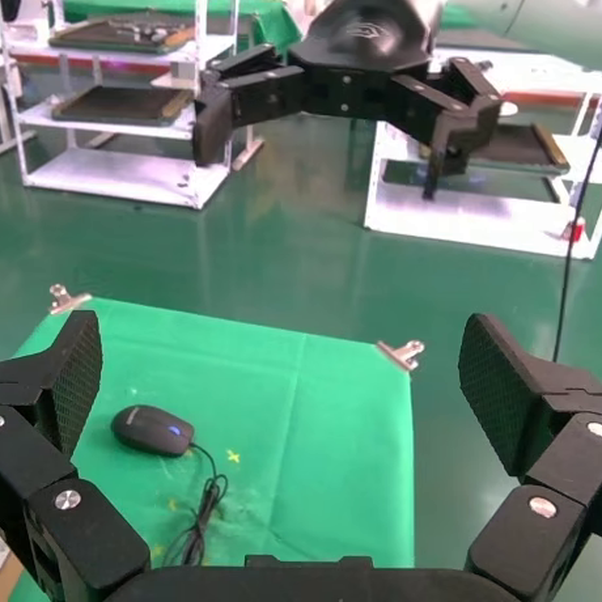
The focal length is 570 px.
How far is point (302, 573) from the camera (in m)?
0.07
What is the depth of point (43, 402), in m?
0.12
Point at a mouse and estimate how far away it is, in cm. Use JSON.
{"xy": [145, 425], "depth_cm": 65.3}
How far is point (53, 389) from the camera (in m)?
0.12
